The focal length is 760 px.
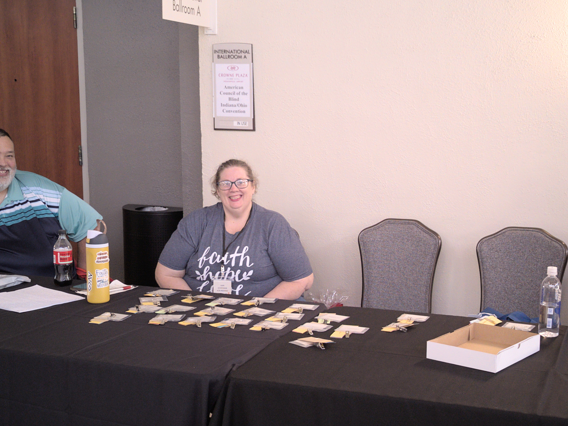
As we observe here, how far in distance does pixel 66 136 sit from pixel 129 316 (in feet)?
9.08

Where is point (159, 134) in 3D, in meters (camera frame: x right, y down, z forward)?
(-0.81, -0.51, 5.03)

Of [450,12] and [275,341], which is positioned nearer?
[275,341]

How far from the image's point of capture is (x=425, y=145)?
13.4ft

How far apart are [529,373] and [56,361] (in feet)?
4.41

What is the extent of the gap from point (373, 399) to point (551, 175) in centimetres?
236

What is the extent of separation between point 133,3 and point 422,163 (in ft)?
7.20

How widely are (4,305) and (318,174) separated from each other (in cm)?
202

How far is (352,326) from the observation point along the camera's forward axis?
8.30ft

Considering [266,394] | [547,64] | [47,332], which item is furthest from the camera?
[547,64]

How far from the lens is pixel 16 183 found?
3762 millimetres

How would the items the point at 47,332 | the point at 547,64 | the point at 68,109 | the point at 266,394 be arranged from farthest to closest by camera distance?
the point at 68,109 → the point at 547,64 → the point at 47,332 → the point at 266,394

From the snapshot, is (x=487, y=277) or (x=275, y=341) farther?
(x=487, y=277)

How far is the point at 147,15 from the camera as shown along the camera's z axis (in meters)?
4.96

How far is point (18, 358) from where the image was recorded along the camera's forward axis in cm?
228

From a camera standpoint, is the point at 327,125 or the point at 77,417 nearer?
the point at 77,417

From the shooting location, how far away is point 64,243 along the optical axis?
3.11 m

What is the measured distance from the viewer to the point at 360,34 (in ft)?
13.5

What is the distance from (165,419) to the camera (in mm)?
2105

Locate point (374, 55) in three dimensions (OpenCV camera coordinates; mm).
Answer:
(483, -837, 4112)

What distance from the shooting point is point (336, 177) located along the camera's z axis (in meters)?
4.27

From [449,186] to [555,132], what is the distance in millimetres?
587

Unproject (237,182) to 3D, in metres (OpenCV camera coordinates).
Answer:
(-0.21, -0.14, 3.46)
